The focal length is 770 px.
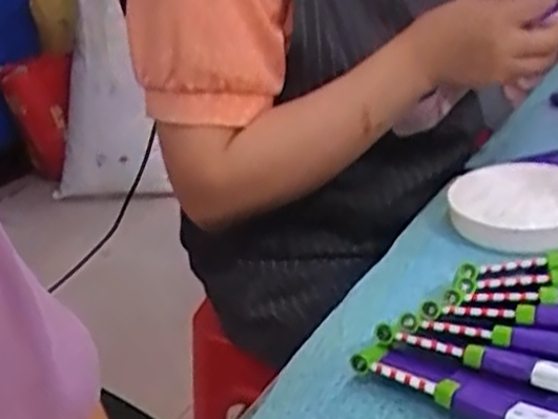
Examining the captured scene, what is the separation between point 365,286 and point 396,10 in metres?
0.28

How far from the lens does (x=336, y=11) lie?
673 mm

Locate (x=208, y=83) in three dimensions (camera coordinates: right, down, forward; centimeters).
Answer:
(-5.8, -10.3, 63.7)

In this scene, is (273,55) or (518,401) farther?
(273,55)

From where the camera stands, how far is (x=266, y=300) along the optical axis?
0.81m

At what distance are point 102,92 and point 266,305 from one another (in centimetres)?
177.3

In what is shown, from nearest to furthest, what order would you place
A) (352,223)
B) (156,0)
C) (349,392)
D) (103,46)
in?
1. (349,392)
2. (156,0)
3. (352,223)
4. (103,46)

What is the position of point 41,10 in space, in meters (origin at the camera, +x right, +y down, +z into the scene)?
(-0.799, -0.670, 2.595)

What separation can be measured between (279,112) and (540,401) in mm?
450

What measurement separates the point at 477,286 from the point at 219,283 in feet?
1.33

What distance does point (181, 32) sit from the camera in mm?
622

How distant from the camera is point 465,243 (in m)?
0.58

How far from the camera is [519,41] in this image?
562 mm

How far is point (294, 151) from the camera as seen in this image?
2.515 ft

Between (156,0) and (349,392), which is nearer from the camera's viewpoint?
(349,392)

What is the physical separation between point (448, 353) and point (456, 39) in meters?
0.37

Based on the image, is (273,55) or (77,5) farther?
(77,5)

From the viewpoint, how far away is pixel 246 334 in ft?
2.80

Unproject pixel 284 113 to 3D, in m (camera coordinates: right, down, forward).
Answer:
(0.005, -0.096, 0.770)

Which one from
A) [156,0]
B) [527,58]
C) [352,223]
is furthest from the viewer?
[352,223]

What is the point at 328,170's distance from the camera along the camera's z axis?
2.512ft

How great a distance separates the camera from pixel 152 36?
65.2 cm

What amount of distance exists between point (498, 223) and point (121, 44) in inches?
77.92
